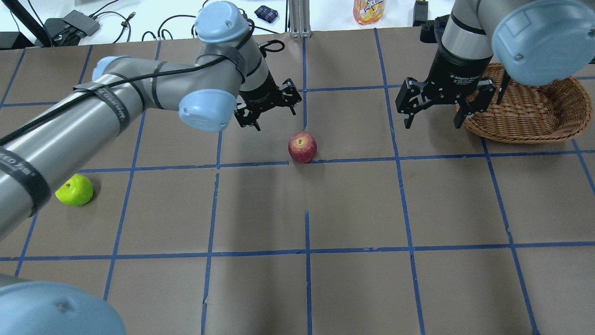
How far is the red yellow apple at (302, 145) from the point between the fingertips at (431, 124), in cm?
32.8
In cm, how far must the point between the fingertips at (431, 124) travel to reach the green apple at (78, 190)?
84.3
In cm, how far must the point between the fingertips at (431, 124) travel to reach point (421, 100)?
7.4
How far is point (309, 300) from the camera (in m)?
0.740
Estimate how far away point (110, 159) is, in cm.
92.0
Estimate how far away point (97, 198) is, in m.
0.872
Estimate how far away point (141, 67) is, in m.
0.483
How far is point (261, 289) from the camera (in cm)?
75.5
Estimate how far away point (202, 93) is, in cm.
46.2
